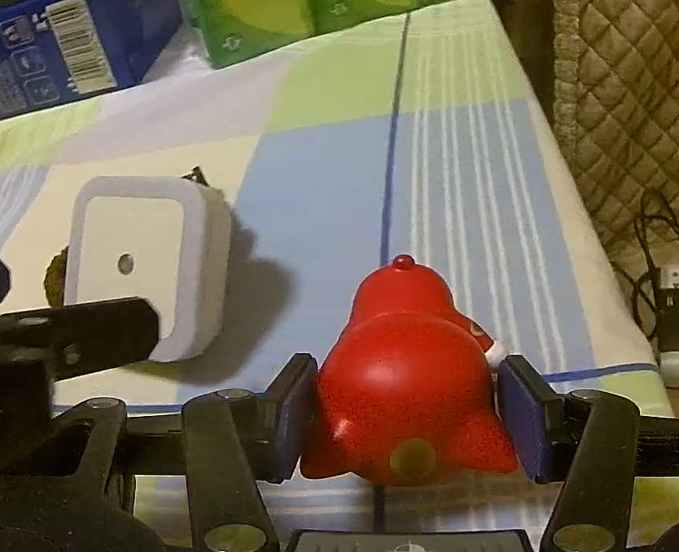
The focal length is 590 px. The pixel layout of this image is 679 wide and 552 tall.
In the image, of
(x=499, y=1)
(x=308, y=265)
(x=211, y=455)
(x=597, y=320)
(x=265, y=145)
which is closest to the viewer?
(x=211, y=455)

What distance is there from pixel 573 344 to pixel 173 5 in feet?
1.429

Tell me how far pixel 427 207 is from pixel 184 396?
5.10 inches

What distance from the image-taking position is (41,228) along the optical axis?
306 millimetres

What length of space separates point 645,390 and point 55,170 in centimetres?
34.6

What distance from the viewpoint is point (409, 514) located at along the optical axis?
16.6 cm

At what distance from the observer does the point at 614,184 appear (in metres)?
0.561

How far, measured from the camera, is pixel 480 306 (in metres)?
0.214

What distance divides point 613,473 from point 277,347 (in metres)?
0.163

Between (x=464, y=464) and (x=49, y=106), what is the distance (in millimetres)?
433

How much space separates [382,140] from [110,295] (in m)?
0.160

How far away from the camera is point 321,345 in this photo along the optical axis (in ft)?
0.712

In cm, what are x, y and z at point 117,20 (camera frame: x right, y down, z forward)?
(-16.5, -17.8, 37.9)

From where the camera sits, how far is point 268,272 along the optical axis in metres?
0.250

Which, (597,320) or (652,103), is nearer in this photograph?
(597,320)

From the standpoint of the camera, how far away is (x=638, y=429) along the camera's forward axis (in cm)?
8.1

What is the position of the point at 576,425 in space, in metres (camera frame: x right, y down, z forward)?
(0.040, 0.027, 0.095)

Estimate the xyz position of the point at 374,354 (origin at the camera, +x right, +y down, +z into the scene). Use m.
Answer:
(0.007, 0.017, 0.125)

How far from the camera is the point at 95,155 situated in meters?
0.348

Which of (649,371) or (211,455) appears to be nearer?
(211,455)

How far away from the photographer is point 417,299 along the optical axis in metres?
0.147

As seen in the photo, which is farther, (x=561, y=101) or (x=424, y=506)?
(x=561, y=101)

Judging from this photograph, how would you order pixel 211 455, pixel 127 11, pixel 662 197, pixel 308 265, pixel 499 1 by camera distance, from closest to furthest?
pixel 211 455, pixel 308 265, pixel 127 11, pixel 499 1, pixel 662 197
